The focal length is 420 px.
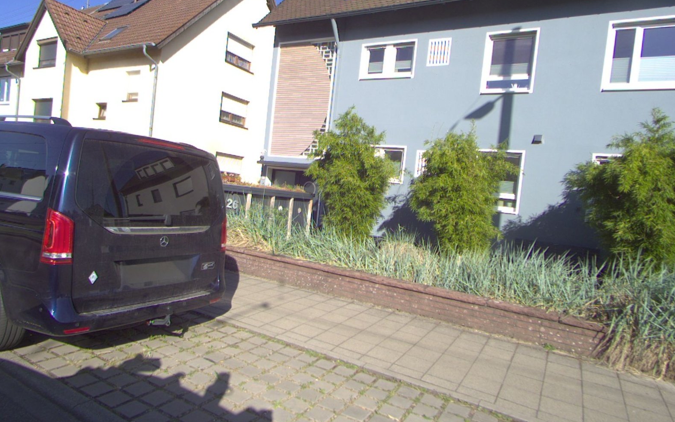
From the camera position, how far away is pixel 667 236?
7197 millimetres

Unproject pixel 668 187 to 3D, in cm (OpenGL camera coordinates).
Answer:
(538, 38, -718)

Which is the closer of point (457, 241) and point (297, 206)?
point (457, 241)

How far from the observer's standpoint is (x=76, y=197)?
2.94 meters

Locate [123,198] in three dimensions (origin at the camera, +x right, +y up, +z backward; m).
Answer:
(-1.64, 0.09, -3.18)

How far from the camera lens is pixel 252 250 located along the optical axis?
7.20 meters

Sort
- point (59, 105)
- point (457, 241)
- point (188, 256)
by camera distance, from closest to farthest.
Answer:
point (188, 256), point (457, 241), point (59, 105)

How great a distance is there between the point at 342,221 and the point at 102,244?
7506mm

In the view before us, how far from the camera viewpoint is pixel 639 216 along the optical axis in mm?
7531

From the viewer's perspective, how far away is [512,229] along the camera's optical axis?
10.6m

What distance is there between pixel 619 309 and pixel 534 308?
86 cm

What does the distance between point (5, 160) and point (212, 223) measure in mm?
1758

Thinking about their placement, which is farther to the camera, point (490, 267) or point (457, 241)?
point (457, 241)

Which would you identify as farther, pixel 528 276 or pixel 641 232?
pixel 641 232

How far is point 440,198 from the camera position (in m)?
9.10

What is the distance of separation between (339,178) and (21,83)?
2229cm

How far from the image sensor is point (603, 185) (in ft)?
26.6

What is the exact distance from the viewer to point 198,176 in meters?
4.00

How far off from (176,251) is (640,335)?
4585 mm

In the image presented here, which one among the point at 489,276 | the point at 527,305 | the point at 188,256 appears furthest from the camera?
the point at 489,276

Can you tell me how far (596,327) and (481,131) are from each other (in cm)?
716

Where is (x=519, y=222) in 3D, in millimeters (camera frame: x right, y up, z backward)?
(4422, -266, -10561)

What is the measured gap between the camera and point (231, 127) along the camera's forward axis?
20.7 meters
